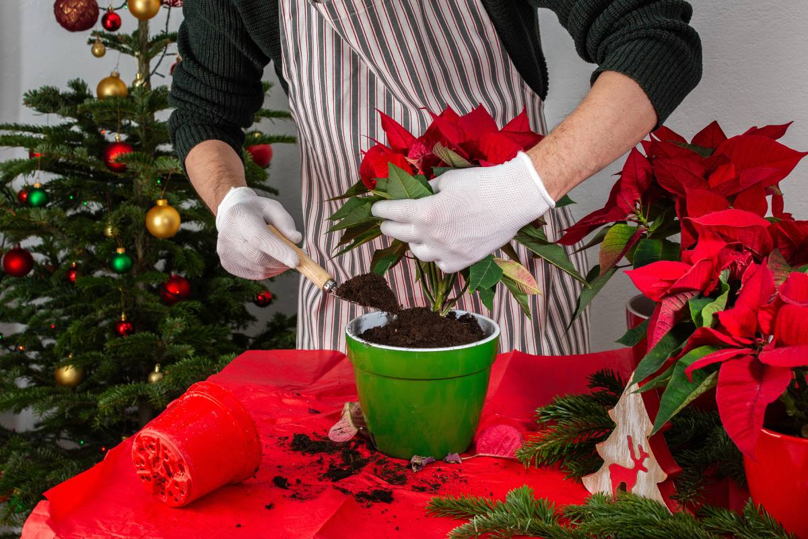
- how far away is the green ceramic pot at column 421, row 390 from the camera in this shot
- Looks like 90 centimeters.
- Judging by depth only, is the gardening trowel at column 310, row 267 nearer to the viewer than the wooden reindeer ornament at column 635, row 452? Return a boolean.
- false
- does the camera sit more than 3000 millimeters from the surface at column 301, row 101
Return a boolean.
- false
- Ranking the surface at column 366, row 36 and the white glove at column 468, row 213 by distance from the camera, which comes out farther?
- Farther: the surface at column 366, row 36
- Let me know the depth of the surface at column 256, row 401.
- It's 105 centimeters away.
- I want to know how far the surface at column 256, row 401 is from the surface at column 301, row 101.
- roughly 52 centimeters
